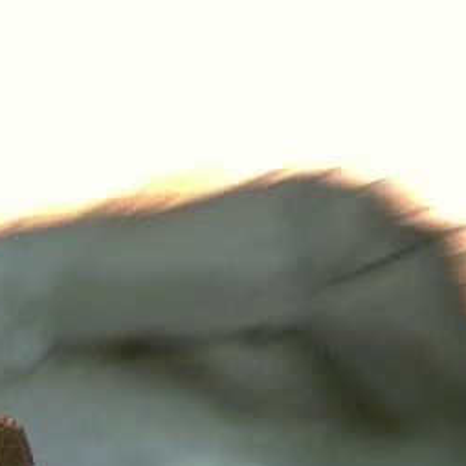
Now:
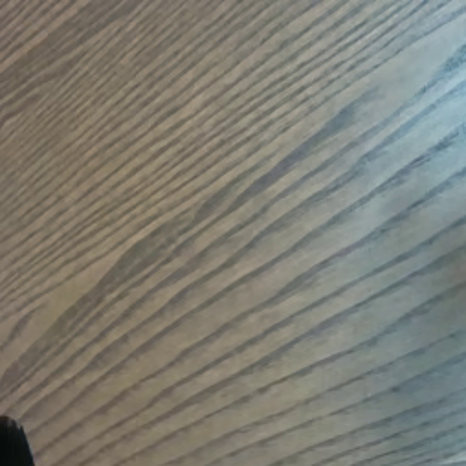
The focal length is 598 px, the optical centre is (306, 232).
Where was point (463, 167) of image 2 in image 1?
out of view
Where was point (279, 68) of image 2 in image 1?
out of view
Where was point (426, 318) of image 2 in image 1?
out of view
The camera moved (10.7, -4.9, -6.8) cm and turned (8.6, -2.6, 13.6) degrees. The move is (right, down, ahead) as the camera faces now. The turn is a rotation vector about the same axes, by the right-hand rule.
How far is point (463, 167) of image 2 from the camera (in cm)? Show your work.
Match in image 1: out of view, so can't triangulate
Depth by eye ≈ 18.3 cm
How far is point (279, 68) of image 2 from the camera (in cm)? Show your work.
Match in image 1: out of view, so can't triangulate
Depth by eye ≈ 20.7 cm
